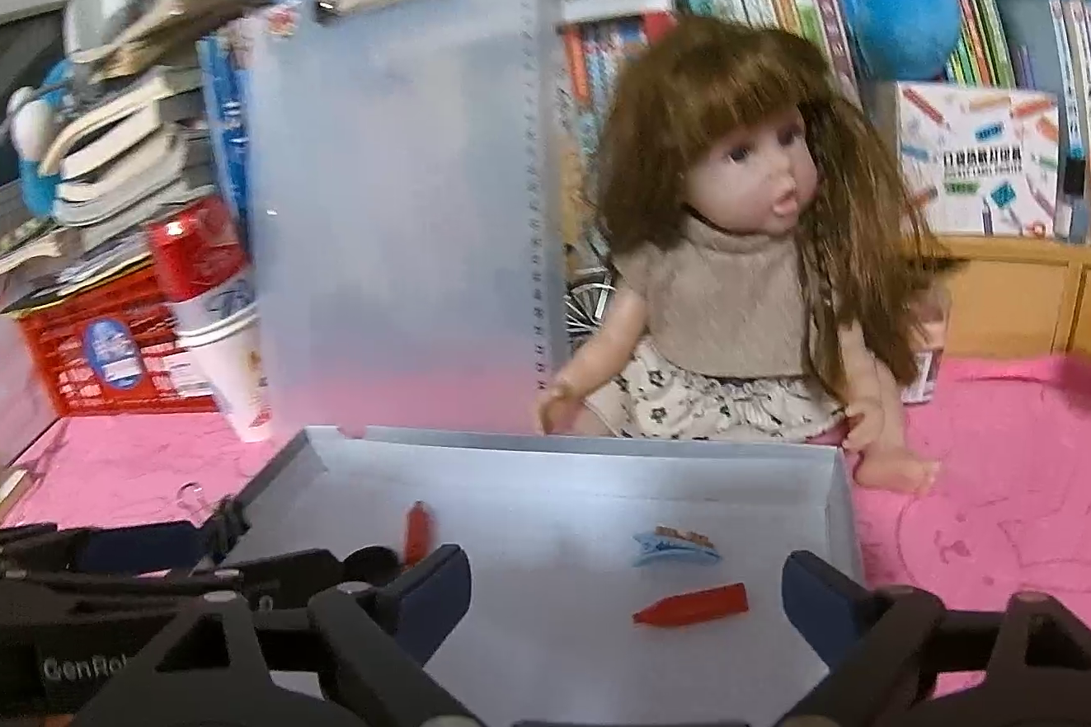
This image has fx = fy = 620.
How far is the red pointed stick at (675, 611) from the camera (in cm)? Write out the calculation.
True span ≈ 4.6 cm
Edge pixels: (632, 620), (746, 597)
Apparent span = √((746 - 632)² + (620 - 597)²) = 116 px
Depth = focal length × true span / apparent span = 620 × 4.6 / 116 = 24.6 cm
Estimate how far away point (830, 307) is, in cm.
29.2
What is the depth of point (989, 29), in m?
0.31
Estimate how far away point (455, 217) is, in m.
0.34
